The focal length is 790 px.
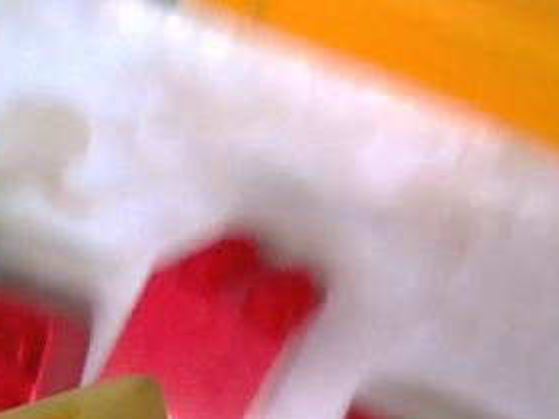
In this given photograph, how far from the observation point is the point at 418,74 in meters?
0.14

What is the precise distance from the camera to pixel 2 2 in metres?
0.21

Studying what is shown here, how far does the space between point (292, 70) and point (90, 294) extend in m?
0.08

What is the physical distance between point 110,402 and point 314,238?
106 millimetres

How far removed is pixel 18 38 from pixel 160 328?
8.7 cm

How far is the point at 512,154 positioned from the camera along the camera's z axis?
0.562 feet

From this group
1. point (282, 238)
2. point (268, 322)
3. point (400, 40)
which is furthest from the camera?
point (282, 238)

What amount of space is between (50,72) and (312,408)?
0.10 m

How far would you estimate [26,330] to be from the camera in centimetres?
19.7

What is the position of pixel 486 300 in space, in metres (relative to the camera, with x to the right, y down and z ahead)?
(0.048, 0.021, 0.179)

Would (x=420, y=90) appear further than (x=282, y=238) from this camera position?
No

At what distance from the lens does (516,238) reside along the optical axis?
17.4 cm

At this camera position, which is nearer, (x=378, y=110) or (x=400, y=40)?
(x=400, y=40)

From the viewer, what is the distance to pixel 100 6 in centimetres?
19.9

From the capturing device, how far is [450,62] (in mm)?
135

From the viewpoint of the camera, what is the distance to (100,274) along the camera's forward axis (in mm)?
211

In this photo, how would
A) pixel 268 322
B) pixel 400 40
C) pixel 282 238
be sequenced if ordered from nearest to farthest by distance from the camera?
pixel 400 40, pixel 268 322, pixel 282 238

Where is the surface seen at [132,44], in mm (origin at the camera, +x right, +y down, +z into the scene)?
(-35, -41, 198)

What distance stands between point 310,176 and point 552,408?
7.7 centimetres

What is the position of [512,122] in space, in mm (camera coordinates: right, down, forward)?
(42, -16, 138)

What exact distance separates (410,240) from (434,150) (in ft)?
0.07

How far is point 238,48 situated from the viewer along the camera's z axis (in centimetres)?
18.9

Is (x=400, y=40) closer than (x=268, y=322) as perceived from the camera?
Yes
